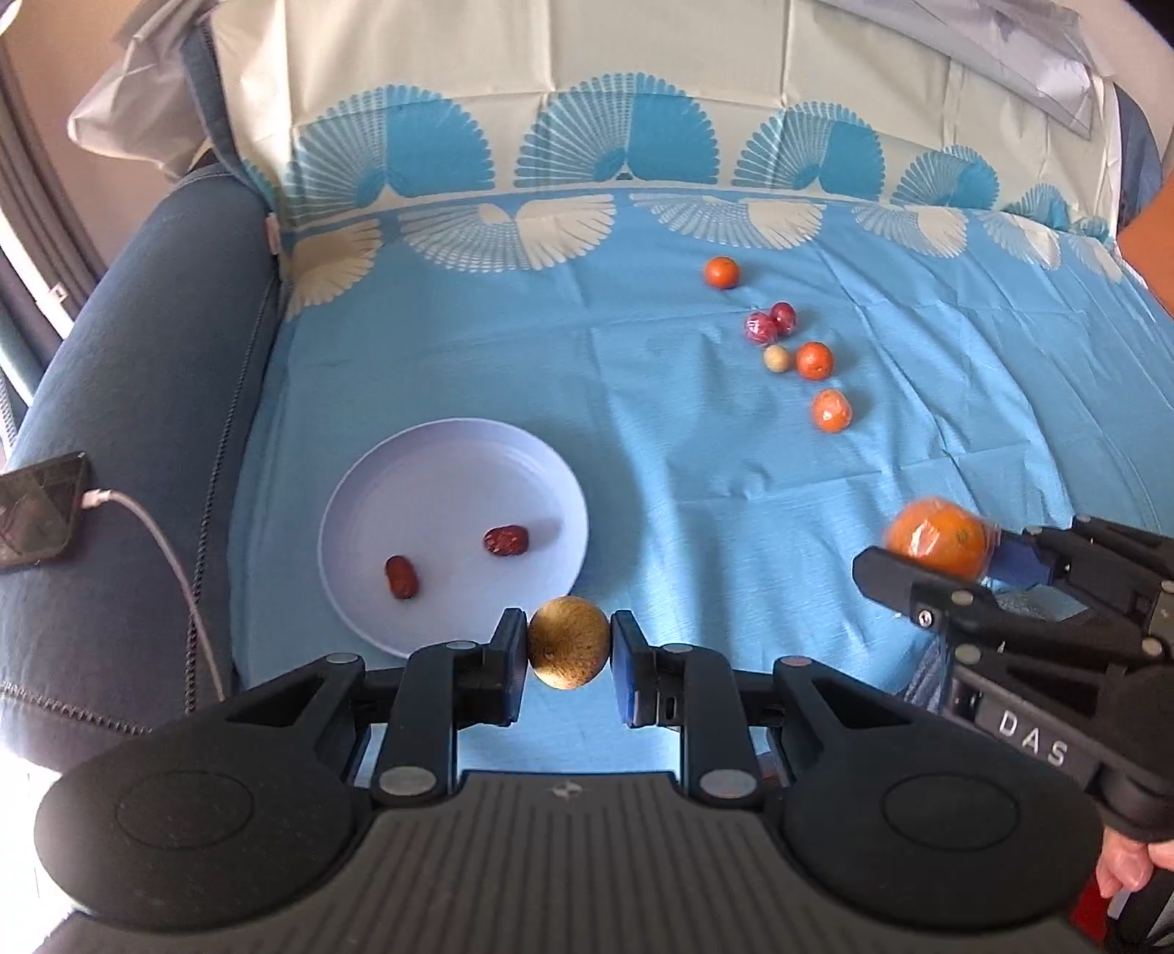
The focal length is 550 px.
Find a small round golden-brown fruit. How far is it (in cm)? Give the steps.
Location: (569, 643)
Opposite edges: (569, 596), (569, 688)
Span in the image = 688 - 596 = 92 px
Real span ≈ 2.5 cm
Distance = focal length × real span / span in the image = 550 × 2.5 / 92 = 14.9 cm
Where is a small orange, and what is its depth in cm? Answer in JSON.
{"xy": [723, 273], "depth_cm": 53.9}
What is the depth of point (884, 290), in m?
0.560
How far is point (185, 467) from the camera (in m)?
0.346
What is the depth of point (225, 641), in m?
0.331
